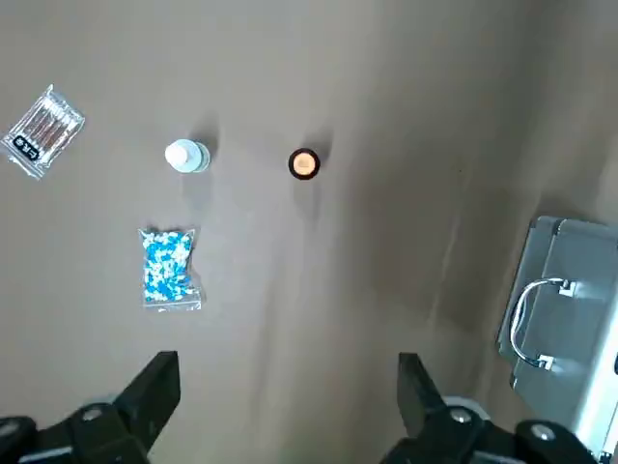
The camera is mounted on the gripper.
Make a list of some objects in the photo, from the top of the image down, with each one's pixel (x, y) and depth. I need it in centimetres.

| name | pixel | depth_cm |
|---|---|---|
| silver foil packet | [34, 143] | 57.5 |
| white bottle | [184, 156] | 49.3 |
| blue white capsule bag | [168, 285] | 61.3 |

